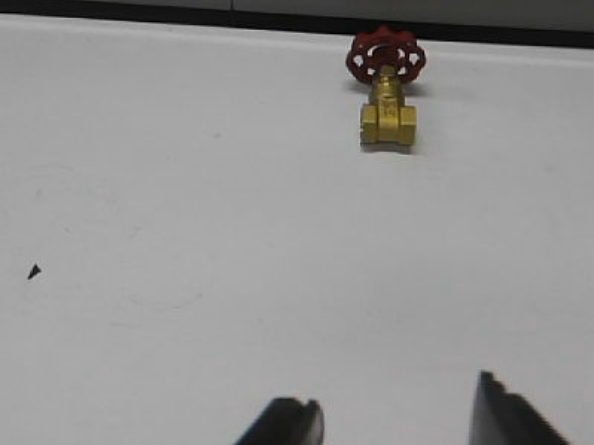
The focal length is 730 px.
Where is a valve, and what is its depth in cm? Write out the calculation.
Location: (384, 60)
Edge pixels: (383, 142), (387, 26)
Apparent size = sqrt((387 - 383)^2 + (142 - 26)^2) = 116 px
Actual size ≈ 7.5 cm
Distance from the camera = focal length * actual size / apparent size = 730 * 7.5 / 116 = 47.2 cm
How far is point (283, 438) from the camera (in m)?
0.102
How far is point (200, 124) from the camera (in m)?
0.465
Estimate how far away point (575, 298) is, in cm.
40.6
